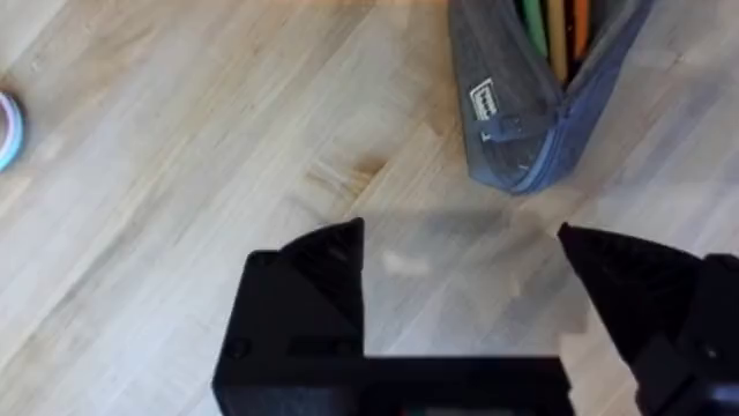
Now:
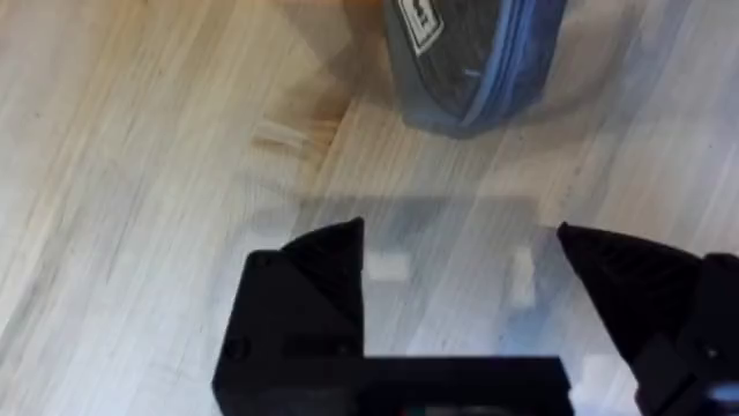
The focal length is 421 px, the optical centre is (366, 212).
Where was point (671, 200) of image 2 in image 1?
hidden
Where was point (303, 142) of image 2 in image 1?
[341, 184]
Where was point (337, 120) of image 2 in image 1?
[372, 175]
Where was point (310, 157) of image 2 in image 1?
[344, 197]
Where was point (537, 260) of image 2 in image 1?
[495, 323]
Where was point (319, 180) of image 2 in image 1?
[346, 216]
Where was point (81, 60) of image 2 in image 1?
[199, 82]
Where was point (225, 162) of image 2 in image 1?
[281, 184]
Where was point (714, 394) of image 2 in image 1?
on the gripper
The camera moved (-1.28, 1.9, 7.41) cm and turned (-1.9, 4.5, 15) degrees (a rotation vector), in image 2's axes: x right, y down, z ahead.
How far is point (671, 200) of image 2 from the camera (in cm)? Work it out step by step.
Same point in image 1: hidden, so can't triangulate
Depth by eye ≈ 24.6 cm
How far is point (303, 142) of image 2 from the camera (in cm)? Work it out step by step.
Same point in image 1: (341, 184)
Lens distortion: small
Without the rotation = (341, 184) rotated by (1.9, -4.5, -15) degrees = (300, 182)
Parallax in y = 182 - 142 = 40 px
Pixels from centre = 182 - 212 = -30 px
Depth = (focal length · move down - pixels from centre · move ahead) / parallax = (421 · 1.9 - (-30) · 7.41) / 40 = (799.9 - (-222.3)) / 40 = 1022.2 / 40 = 25.6 cm
